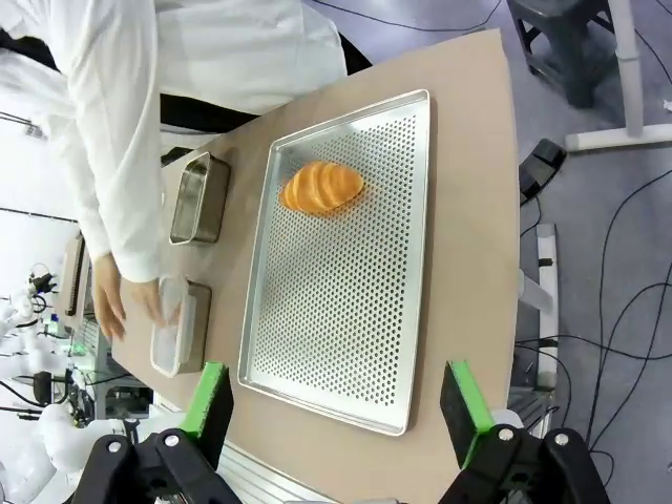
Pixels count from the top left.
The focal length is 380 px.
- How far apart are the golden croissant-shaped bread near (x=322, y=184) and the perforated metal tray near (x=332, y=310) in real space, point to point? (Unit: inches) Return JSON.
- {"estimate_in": 6.3}
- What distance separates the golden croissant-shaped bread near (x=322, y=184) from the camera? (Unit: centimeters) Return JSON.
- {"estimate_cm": 47.7}
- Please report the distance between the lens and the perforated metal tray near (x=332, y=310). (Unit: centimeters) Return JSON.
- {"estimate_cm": 48.0}
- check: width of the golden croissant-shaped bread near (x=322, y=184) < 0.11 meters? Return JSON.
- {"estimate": true}
